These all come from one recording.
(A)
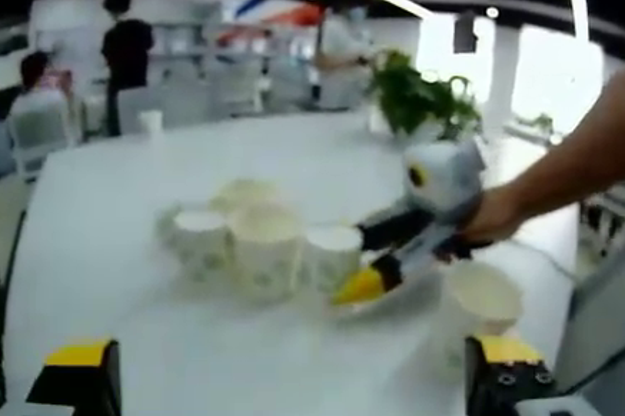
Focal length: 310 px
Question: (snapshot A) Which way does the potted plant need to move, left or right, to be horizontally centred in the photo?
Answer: left

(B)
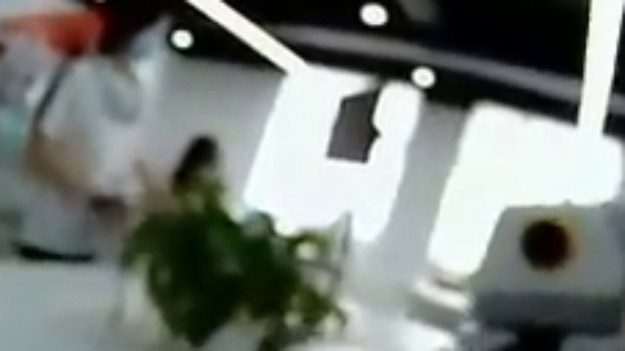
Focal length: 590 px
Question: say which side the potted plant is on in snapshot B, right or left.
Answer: left

